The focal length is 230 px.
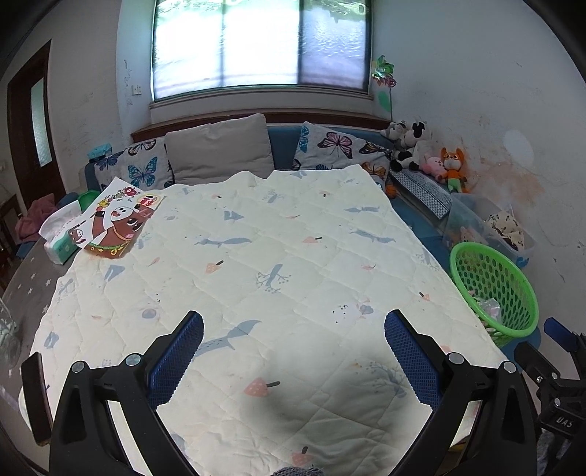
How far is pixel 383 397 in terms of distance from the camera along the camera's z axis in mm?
194

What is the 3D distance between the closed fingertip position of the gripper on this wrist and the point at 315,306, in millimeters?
174

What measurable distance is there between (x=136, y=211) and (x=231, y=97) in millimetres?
1622

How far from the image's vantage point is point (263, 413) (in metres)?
0.185

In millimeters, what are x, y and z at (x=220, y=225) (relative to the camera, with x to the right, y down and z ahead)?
(-147, -48, 443)

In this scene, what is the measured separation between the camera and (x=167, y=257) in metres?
0.367

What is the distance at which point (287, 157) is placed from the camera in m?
1.269

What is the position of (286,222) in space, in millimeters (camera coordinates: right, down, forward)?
(-12, -54, 454)

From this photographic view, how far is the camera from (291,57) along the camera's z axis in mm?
1476

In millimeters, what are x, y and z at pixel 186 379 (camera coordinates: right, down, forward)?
(-121, 148, 205)

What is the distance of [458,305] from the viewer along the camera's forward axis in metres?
0.288

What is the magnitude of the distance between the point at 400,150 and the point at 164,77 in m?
2.099

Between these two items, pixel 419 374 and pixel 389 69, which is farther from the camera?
pixel 389 69

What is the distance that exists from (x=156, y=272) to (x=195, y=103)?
1.861 metres

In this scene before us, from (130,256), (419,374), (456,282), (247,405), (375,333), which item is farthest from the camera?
(130,256)

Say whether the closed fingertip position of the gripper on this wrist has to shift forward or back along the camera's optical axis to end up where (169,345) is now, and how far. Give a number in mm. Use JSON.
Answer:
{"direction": "back", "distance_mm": 55}

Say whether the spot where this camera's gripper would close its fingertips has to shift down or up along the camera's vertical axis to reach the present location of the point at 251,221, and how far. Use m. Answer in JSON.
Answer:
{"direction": "up", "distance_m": 0.091}

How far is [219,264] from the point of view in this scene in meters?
0.355

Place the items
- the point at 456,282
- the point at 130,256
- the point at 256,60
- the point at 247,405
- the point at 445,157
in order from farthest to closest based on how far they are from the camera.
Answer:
1. the point at 256,60
2. the point at 445,157
3. the point at 130,256
4. the point at 456,282
5. the point at 247,405

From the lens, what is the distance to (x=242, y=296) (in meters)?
0.307

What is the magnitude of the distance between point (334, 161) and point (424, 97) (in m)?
0.852

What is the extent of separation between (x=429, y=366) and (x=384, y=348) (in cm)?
20.7

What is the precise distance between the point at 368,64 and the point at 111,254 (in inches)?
95.11

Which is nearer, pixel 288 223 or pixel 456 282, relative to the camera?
pixel 456 282

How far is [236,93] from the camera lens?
1547mm

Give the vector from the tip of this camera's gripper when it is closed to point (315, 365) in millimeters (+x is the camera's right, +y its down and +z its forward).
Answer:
(26, 97, 100)

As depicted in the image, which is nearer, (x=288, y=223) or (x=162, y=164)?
(x=288, y=223)
